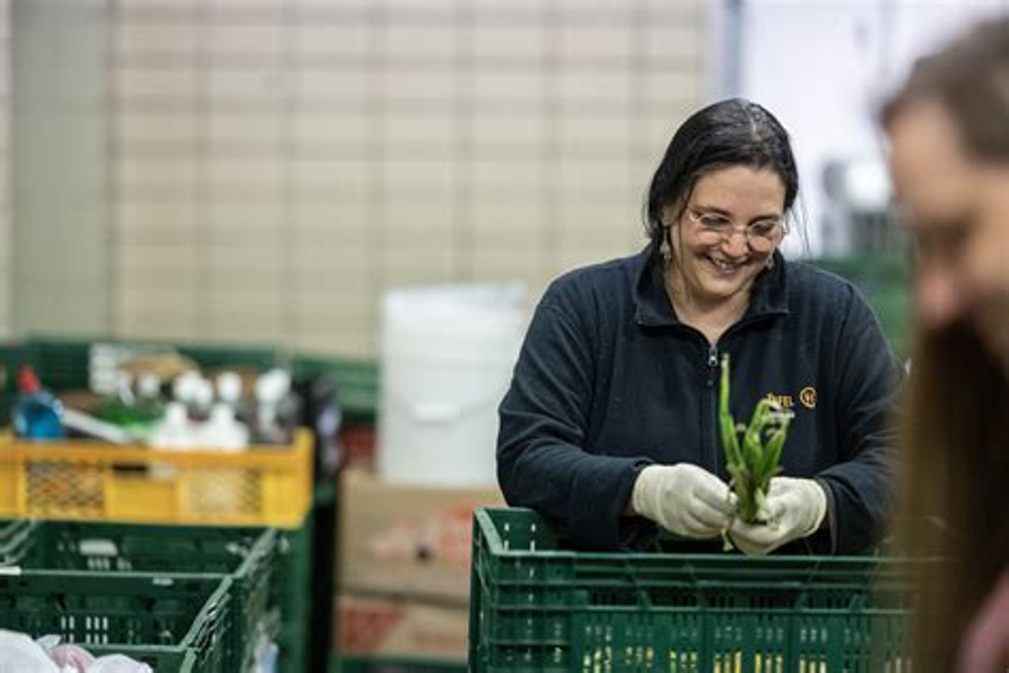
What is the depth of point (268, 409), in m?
4.656
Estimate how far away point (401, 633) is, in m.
5.297
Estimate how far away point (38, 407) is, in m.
4.371
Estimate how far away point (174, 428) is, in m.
4.375
